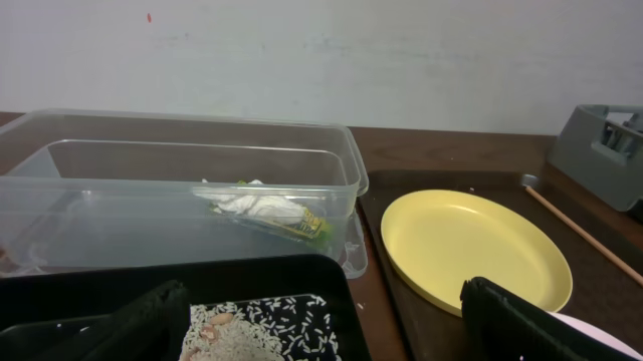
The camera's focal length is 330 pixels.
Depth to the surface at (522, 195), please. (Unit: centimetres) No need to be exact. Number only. 45
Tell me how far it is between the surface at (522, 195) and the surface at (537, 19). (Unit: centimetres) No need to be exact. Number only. 32
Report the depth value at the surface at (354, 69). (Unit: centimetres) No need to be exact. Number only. 56
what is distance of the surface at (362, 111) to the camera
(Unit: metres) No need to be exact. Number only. 0.60
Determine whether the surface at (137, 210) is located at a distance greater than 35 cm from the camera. No
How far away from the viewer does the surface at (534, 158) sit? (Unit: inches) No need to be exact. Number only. 22
